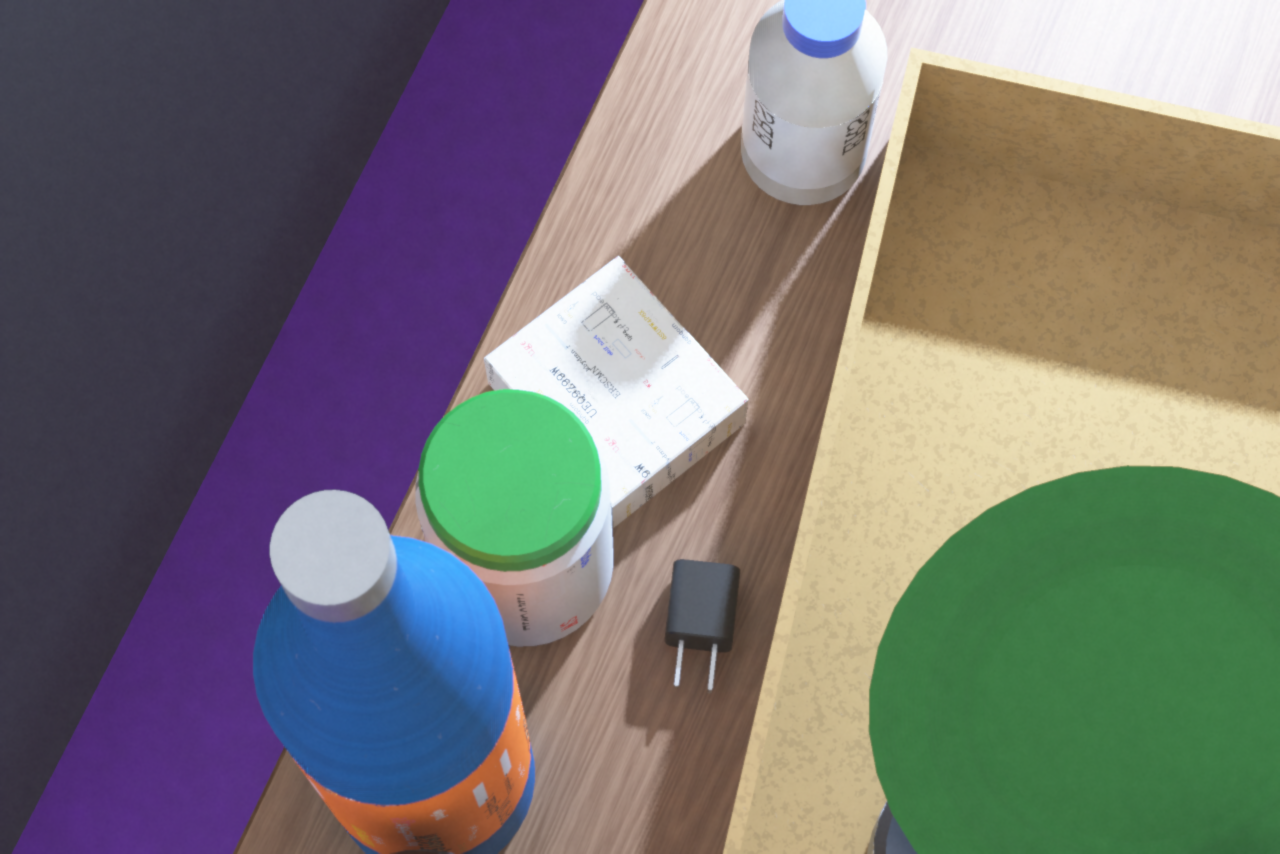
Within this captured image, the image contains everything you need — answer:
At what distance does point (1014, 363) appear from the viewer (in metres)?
0.90

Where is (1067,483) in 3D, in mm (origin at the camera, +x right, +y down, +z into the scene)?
(140, 18, 740)

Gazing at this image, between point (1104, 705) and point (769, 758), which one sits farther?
point (769, 758)

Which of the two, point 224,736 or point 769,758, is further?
point 224,736

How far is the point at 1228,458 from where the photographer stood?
2.919ft

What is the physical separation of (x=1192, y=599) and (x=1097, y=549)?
0.122 feet

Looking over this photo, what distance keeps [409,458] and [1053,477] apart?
878 millimetres

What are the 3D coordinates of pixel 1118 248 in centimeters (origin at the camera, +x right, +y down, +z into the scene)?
(19.4, -7.3, 92.0)

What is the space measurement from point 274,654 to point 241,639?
3.347ft

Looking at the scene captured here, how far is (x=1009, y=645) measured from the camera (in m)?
0.77

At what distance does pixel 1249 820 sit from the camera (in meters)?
0.78

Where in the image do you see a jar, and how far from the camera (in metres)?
[521,509], 0.768 metres

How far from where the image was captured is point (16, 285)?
1.25 metres

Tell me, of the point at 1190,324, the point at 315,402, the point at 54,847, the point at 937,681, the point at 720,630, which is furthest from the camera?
the point at 315,402

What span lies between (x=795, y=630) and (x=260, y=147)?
787mm

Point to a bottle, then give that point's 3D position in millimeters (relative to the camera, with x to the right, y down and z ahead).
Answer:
(392, 683), at (-69, 71, 630)

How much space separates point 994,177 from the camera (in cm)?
93.1

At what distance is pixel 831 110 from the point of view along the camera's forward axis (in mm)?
854

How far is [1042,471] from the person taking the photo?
2.913 feet
